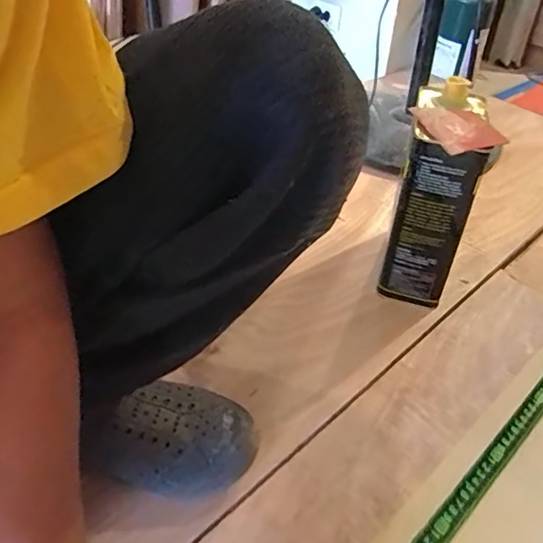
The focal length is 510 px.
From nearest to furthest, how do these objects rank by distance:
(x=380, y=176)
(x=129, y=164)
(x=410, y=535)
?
(x=129, y=164) < (x=410, y=535) < (x=380, y=176)

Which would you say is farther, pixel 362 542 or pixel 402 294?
pixel 402 294

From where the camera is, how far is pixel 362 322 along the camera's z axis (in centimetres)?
67.8

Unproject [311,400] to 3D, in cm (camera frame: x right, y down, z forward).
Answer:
(4.6, 13.9, 58.5)

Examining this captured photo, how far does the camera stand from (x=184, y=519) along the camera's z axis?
488mm

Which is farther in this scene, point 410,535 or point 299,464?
point 299,464

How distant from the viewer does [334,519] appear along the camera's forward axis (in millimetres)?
491

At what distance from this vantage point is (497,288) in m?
0.720

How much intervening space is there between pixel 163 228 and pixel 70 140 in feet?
0.230

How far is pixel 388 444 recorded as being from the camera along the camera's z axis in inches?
21.49

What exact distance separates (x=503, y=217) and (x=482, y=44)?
0.637m

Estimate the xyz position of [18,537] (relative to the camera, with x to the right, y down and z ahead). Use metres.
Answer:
(-0.131, 0.136, 0.299)

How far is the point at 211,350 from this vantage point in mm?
632

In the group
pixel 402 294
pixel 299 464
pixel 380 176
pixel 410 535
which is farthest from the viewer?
pixel 380 176

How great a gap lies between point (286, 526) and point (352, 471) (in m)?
0.081

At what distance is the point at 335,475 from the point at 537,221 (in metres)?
0.610

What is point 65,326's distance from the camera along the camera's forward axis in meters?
0.283

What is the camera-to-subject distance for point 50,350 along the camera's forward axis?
27.6cm

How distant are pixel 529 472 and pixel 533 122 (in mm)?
953

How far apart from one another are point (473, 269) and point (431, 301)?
14.1 cm

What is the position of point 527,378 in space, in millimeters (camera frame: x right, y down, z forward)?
(299, 122, 597)

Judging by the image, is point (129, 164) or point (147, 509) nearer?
point (129, 164)

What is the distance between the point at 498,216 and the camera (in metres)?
0.869
